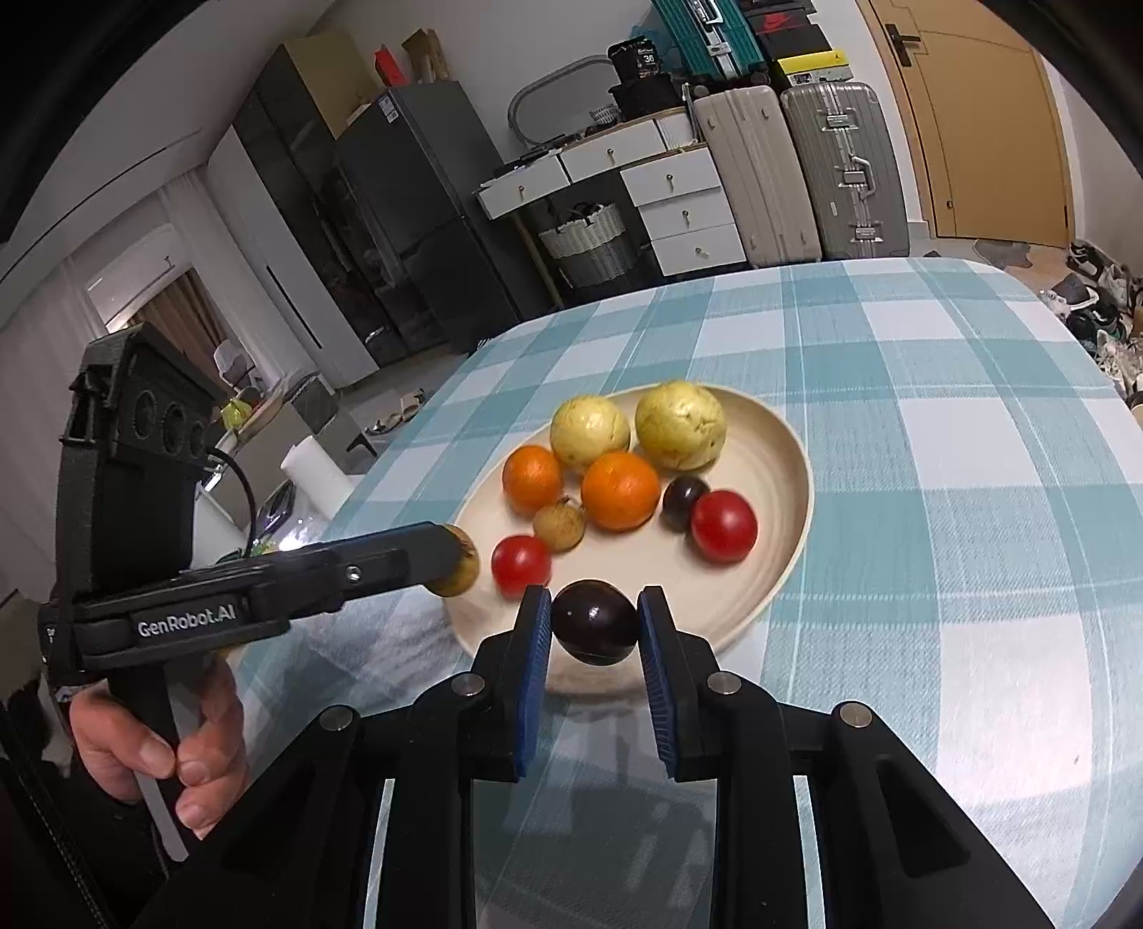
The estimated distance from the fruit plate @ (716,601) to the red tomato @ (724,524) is 3.3 cm.
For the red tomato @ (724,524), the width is 2.9 cm.
